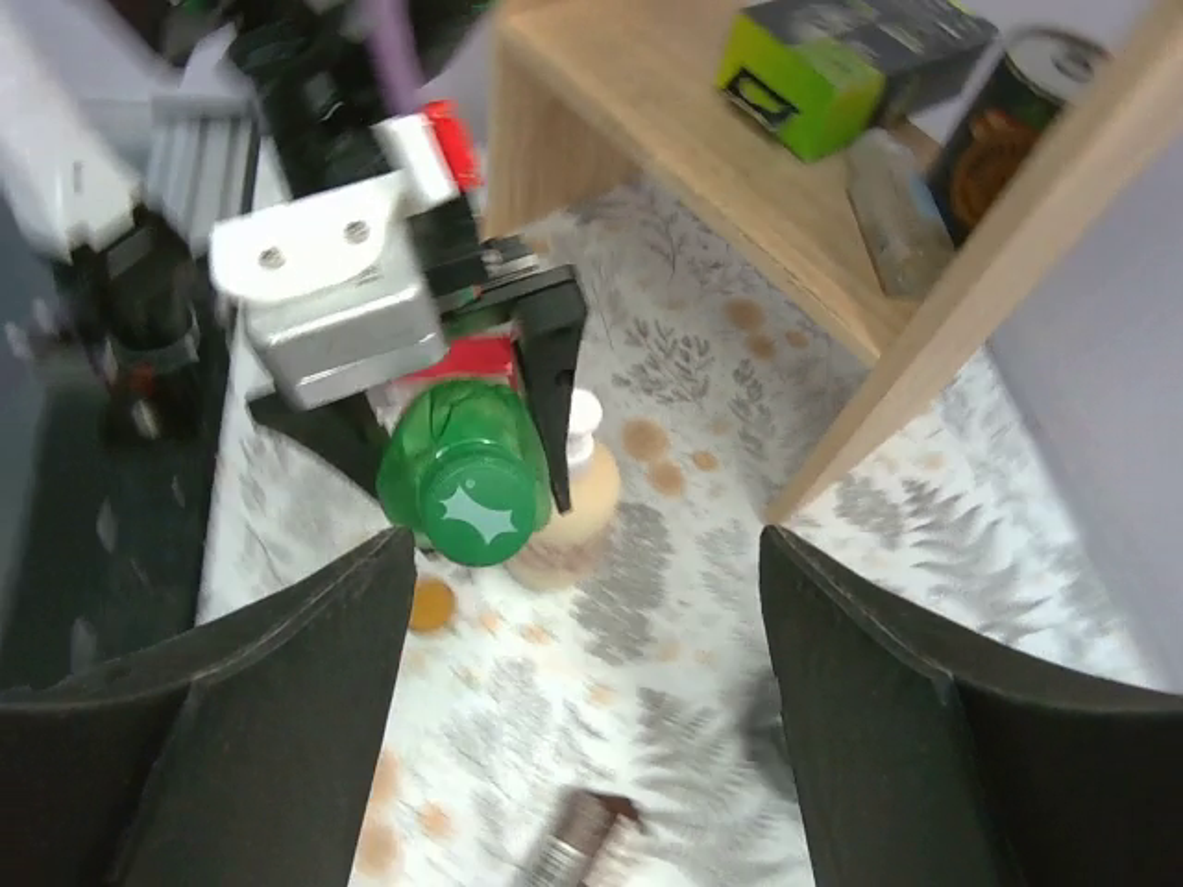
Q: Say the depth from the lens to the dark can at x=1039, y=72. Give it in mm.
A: 376
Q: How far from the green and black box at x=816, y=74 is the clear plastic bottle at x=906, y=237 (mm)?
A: 125
